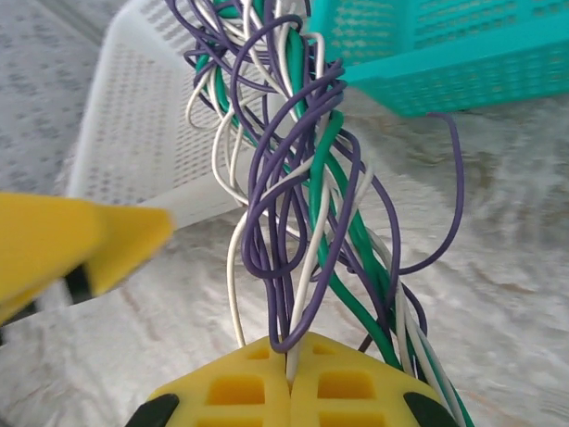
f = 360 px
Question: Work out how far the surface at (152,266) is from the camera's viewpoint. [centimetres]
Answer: 43.5

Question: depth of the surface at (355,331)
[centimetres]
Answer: 27.5

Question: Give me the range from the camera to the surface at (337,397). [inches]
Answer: 2.8

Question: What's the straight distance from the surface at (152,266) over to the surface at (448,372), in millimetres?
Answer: 337

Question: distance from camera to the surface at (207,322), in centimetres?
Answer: 35.8

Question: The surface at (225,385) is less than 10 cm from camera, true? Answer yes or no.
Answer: yes

